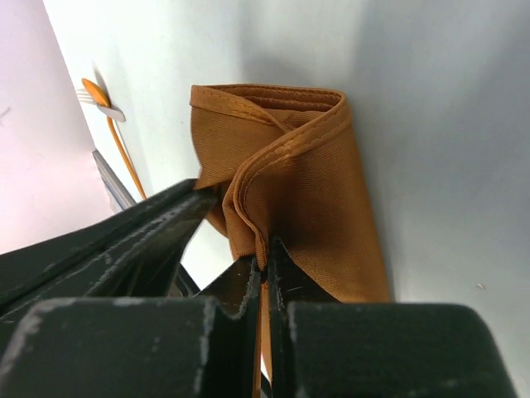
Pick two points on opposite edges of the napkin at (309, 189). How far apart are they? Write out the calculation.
Actual size: about 6.6 cm
Edges: (213, 210), (363, 178)
Size in the image = sqrt((363 - 213)^2 + (210 - 178)^2) = 153 px
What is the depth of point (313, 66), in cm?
12.3
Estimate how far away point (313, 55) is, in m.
0.120
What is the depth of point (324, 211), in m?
0.125
